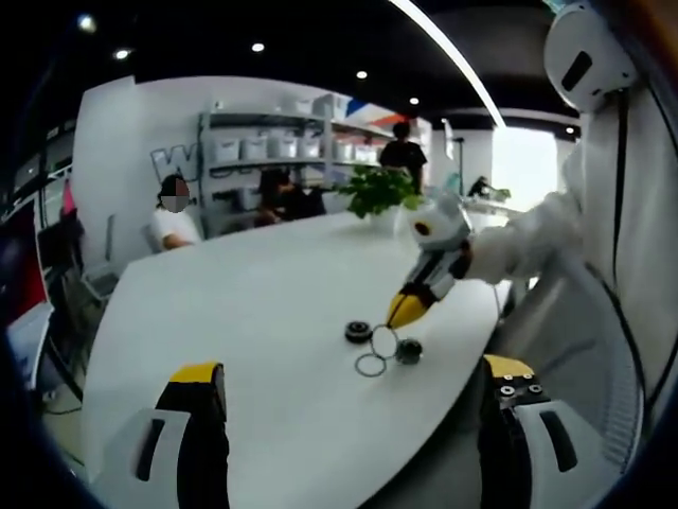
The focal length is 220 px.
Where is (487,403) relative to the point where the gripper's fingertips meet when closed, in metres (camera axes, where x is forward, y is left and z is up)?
(-0.049, -0.056, -0.003)

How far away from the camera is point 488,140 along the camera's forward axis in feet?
12.53

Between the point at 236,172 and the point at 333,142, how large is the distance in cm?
125.9

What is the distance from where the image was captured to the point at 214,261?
0.71 meters

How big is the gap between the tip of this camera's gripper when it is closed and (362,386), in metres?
0.18

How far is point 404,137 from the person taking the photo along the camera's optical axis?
7.579ft

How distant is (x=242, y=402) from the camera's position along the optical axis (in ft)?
0.73

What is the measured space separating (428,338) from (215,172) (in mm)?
2701

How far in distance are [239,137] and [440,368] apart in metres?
2.85

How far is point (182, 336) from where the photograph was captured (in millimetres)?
327

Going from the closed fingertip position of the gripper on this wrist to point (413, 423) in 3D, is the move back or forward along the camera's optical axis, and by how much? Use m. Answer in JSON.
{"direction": "forward", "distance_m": 0.083}

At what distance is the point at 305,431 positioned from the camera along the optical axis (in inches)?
7.66

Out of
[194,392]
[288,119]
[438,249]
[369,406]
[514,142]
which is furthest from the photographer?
[514,142]

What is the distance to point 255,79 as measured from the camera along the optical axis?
2016 mm

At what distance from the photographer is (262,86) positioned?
211.2 centimetres

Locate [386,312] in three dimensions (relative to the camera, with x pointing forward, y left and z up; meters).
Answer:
(0.422, -0.077, -0.102)

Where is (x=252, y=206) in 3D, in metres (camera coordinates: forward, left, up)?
(2.257, 1.024, 0.581)

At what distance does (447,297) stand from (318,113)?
2.71 meters

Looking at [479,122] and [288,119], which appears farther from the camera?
[479,122]

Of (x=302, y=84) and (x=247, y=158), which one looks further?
(x=302, y=84)

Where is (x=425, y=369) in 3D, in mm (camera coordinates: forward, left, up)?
(278, -112, -156)

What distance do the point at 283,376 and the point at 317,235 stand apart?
75.2 centimetres

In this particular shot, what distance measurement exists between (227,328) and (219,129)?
2592 millimetres

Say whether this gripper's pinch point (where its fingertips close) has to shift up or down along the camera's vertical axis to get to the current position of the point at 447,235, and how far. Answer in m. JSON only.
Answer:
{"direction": "up", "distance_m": 0.089}

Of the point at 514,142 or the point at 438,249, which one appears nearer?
the point at 438,249

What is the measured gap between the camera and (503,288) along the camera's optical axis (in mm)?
474

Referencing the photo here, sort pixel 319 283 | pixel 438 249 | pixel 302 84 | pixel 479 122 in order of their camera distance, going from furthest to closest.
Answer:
pixel 479 122 → pixel 302 84 → pixel 319 283 → pixel 438 249
